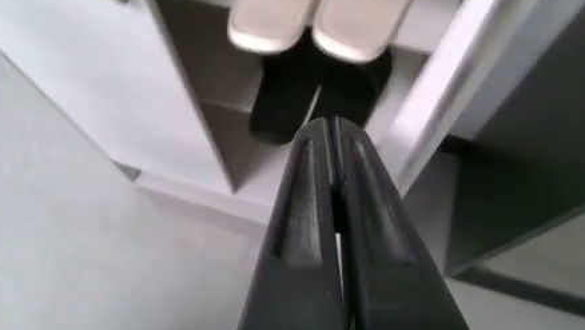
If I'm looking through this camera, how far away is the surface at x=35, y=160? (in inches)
43.8
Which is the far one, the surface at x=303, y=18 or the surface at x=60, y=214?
surface at x=60, y=214
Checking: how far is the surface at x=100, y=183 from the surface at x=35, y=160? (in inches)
7.7
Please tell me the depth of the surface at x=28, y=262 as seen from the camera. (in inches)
40.0
